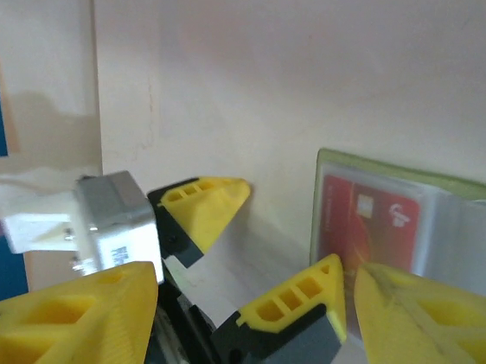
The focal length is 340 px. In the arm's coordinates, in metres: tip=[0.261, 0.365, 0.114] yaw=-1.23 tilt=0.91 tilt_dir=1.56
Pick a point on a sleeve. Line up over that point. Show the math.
Sleeve: pixel (370, 220)
Where the gripper would land: (413, 208)
Gap right in the picture: about -0.020 m
Gap up in the picture: about -0.012 m
Picture right, in the arm's axes = (cos(yaw), sin(yaw)) = (cos(-1.23), sin(-1.23)) = (0.334, -0.942)
Picture up, in the arm's axes = (-sin(yaw), cos(yaw)) = (0.942, 0.334)
Move = gap right * picture right + gap up * picture up = -0.020 * (0.334, -0.942) + (-0.012) * (0.942, 0.334) = (-0.018, 0.015) m
Goal = tip + move = (0.261, 0.365) + (-0.018, 0.015) = (0.243, 0.380) m
Distance to move = sqrt((-0.018)^2 + 0.015^2) = 0.023 m
Lined up before moving (within 0.02 m)? 0.023 >= 0.02, so no
